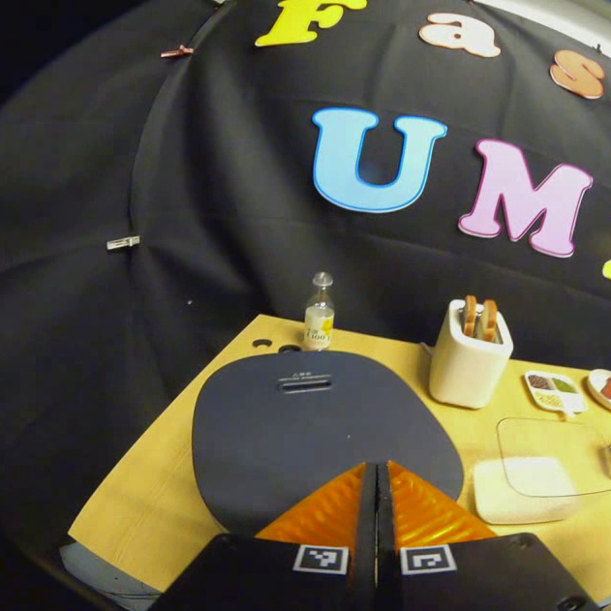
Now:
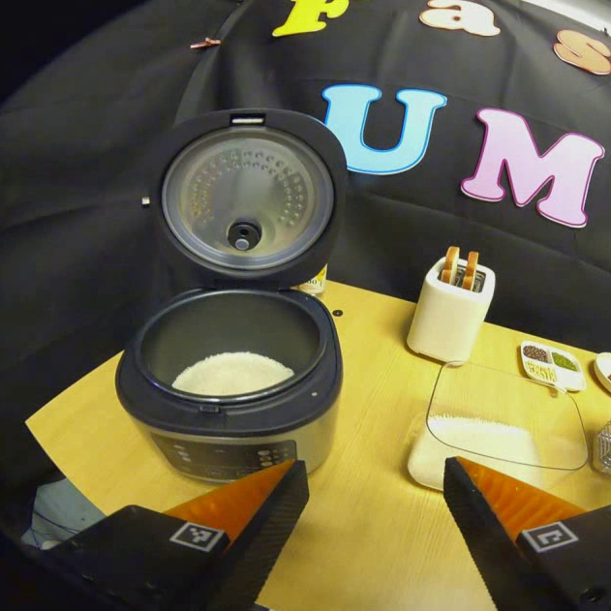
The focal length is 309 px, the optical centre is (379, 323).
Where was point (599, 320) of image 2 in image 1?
[580, 337]
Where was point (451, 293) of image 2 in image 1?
[476, 347]
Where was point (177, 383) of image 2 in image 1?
hidden
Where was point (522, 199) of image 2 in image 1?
[516, 234]
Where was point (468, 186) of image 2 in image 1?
[465, 223]
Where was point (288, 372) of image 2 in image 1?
hidden
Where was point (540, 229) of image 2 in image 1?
[531, 262]
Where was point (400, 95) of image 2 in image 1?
[398, 123]
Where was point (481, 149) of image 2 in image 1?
[479, 184]
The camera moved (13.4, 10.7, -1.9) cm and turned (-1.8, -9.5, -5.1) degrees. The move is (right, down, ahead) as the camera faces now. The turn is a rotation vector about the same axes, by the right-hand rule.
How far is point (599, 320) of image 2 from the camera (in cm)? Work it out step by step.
Match in image 1: (580, 337)
Lens distortion: too large to triangulate
Depth by eye ≈ 75.3 cm
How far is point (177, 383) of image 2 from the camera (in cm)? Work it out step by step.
Match in image 1: hidden, so can't triangulate
Depth by eye ≈ 30.9 cm
